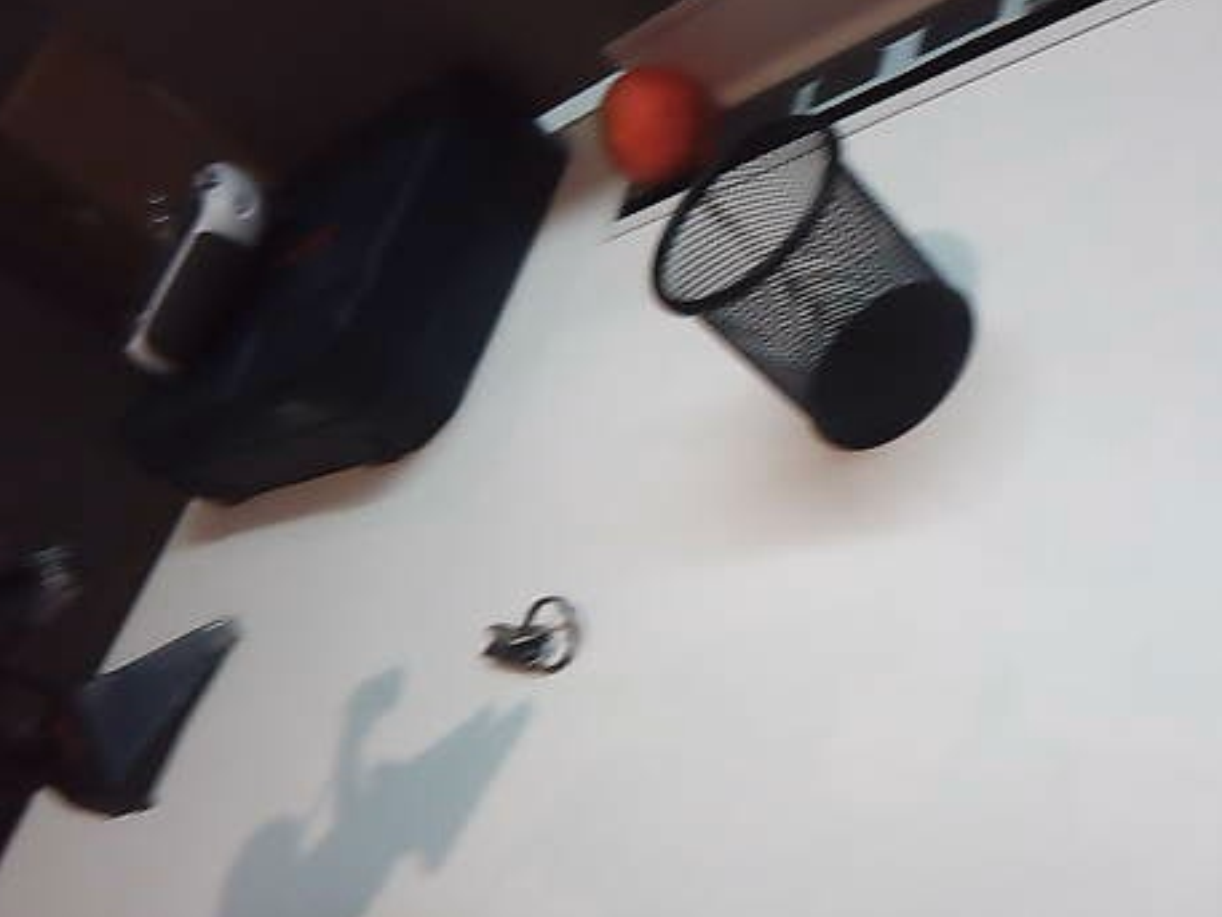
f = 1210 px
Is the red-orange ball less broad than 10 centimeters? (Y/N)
Y
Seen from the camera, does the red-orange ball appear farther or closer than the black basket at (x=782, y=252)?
Farther
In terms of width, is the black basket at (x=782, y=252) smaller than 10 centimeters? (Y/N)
Y
